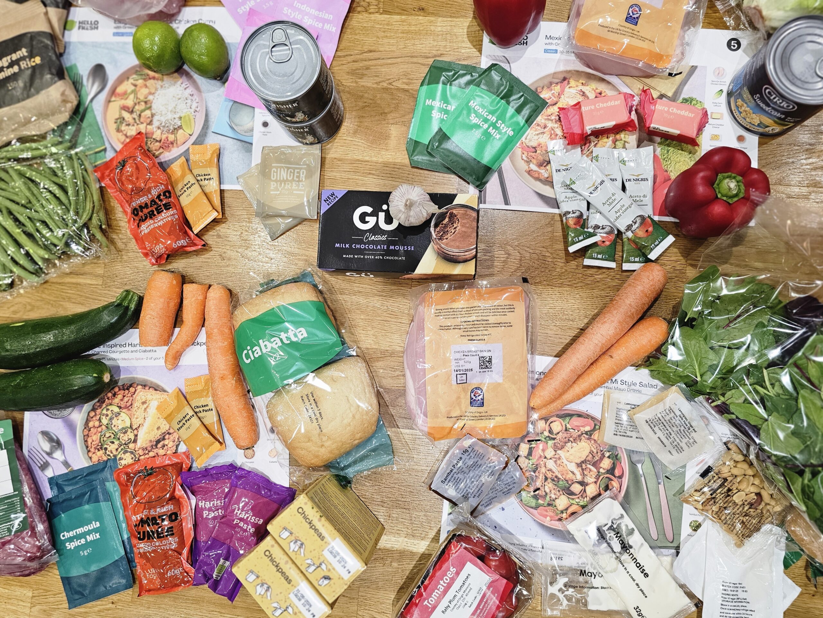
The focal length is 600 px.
What depth does the camera see the chicken breast package at pixel column 471, row 358 at?
1. 1.05m
2. 0.63m
-> 2. 0.63m
distance camera the clear plastic bag at pixel column 311, row 377
1. 0.61m
2. 0.32m
3. 1.18m
4. 0.16m
-> 1. 0.61m
Depth to the purple sachet at pixel column 239, row 529, please.
1. 0.30m
2. 0.62m
-> 2. 0.62m
Compute the depth of the carrot at pixel column 227, row 371 in camera coordinates.
1. 1.88m
2. 0.65m
3. 1.10m
4. 3.20m
-> 2. 0.65m
In this photo, does the gü chocolate mousse box lie less than 0.27m from the point the shot was taken from?
1. No
2. Yes
-> 1. No
Kindly provide the distance between the gü chocolate mousse box at pixel column 396, row 242 and the spot at column 382, row 223. No need to be exact.
-> 0.03m.
